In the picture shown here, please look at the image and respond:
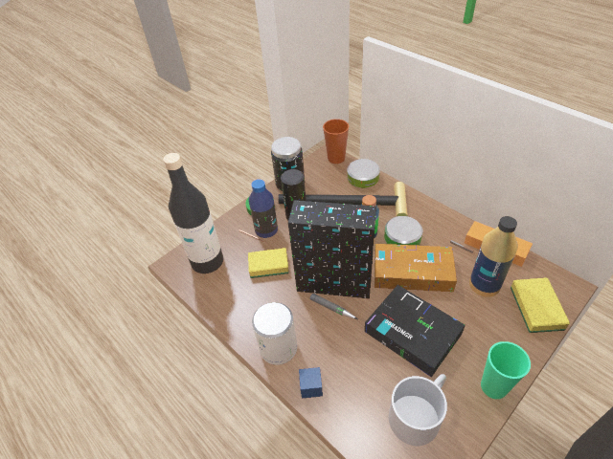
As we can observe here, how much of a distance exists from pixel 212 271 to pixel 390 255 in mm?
397

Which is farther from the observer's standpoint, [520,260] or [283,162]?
[283,162]

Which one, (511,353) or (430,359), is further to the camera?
(430,359)

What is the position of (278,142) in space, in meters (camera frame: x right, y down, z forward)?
(-0.070, -0.214, 1.147)

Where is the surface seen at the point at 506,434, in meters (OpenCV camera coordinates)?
(0.585, 0.602, 1.362)

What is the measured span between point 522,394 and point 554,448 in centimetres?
69.1

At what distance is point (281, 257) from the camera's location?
3.383ft

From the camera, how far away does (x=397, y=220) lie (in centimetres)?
107.4

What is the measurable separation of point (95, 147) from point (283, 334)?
2.048m

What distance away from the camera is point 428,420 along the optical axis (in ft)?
2.614

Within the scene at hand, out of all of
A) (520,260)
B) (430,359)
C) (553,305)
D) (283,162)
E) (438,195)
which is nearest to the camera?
(430,359)

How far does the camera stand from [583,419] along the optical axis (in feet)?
4.520

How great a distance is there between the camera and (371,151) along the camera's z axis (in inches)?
58.55

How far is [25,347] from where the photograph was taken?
65.16 inches

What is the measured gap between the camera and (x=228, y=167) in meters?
2.268

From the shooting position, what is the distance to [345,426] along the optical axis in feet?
2.633

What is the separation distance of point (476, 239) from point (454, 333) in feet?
0.844
